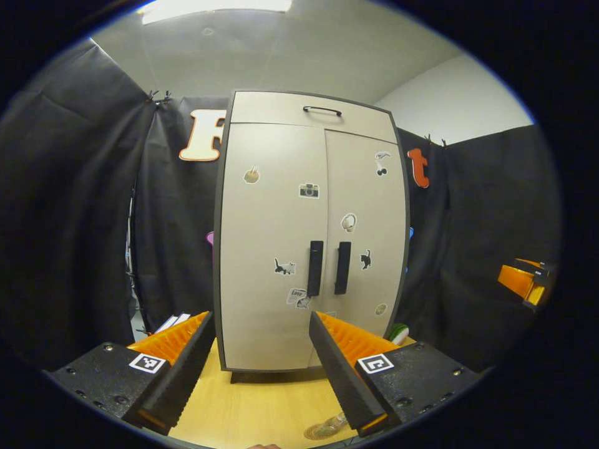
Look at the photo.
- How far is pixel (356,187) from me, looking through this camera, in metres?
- About 0.498 m
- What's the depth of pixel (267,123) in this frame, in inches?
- About 18.0 in
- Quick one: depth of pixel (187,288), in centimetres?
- About 71.9 cm
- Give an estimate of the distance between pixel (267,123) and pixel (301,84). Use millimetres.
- About 1749 mm
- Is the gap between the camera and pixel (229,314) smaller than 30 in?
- Yes
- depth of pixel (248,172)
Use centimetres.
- About 44.0 cm
